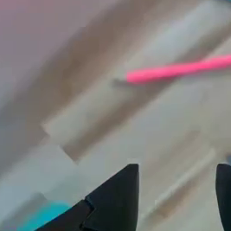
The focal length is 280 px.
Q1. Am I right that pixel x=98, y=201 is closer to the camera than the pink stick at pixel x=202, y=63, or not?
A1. yes

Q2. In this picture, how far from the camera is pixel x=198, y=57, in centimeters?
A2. approx. 26.7 cm

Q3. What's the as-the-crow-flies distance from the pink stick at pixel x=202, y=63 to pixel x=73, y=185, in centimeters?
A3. approx. 16.9 cm

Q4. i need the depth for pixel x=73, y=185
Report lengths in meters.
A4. approx. 0.265 m

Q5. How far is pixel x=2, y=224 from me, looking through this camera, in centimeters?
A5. approx. 26.1 cm

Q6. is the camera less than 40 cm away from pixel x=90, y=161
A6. yes

